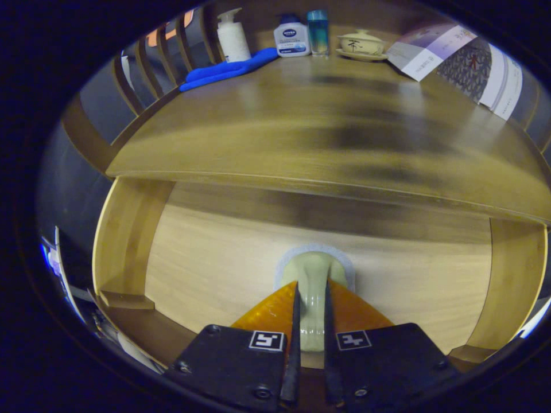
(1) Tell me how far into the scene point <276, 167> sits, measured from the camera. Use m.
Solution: roughly 0.097m
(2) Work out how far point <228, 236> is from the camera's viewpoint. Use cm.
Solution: roughly 21.2cm
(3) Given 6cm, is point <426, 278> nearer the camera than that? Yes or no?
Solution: no
